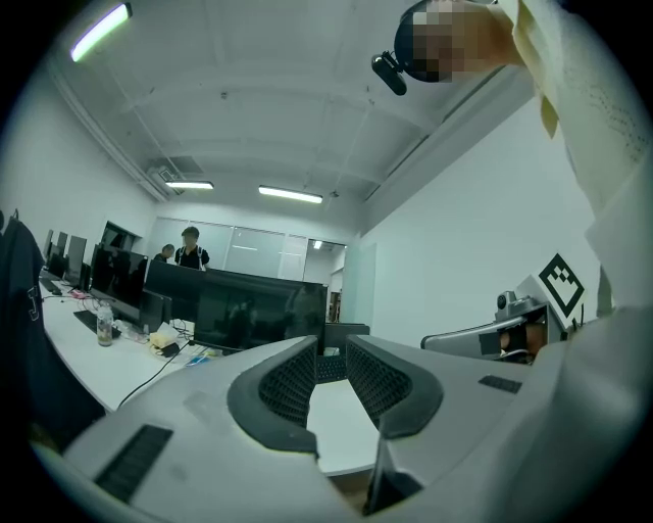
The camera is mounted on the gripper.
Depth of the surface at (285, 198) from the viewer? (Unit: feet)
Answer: It's roughly 11.0 feet from the lens.
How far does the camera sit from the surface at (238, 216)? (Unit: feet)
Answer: I'd say 10.0 feet.
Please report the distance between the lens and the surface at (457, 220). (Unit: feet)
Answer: It's about 3.9 feet away.
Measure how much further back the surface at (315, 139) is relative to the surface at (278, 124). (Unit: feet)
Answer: Around 1.0 feet, I think.
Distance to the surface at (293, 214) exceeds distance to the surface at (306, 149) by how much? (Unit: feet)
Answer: Around 3.0 feet, I think.
